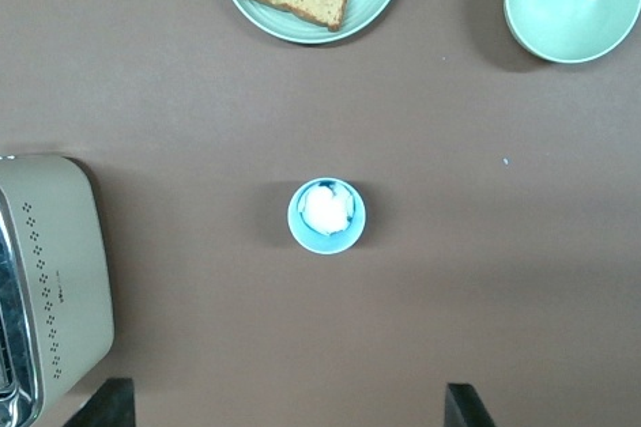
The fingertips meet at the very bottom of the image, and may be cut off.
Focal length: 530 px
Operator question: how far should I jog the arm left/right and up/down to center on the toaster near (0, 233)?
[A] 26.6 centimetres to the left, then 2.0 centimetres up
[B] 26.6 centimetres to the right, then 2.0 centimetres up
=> [A] 26.6 centimetres to the left, then 2.0 centimetres up
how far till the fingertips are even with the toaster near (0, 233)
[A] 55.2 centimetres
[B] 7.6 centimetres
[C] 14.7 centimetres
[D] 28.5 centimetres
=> [D] 28.5 centimetres
